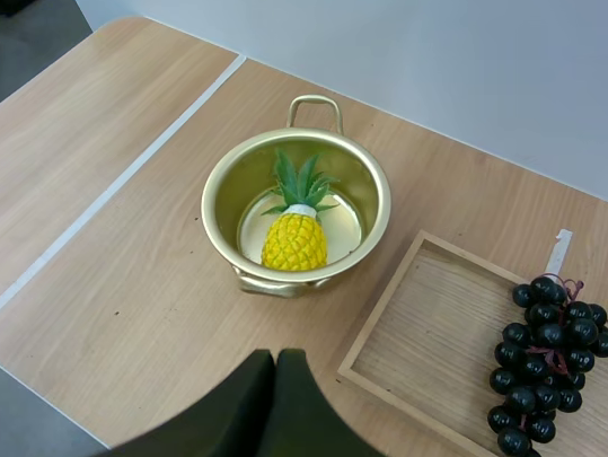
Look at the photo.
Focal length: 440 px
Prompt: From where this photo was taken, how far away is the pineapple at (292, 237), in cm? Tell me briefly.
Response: Measured from the camera, the pineapple at (292, 237) is 38.2 cm away.

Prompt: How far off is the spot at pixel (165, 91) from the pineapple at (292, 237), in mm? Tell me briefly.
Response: From the pineapple at (292, 237) to the spot at pixel (165, 91) it is 317 mm.

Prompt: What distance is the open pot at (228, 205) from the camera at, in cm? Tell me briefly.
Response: The range from the camera to the open pot at (228, 205) is 42.3 cm.

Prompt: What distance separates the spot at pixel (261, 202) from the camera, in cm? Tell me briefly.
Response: The camera is separated from the spot at pixel (261, 202) by 46.6 cm.

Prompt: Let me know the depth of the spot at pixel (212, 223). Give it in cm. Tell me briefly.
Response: From the lens, the spot at pixel (212, 223) is about 37.9 cm away.

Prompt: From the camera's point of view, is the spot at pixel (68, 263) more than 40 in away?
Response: no

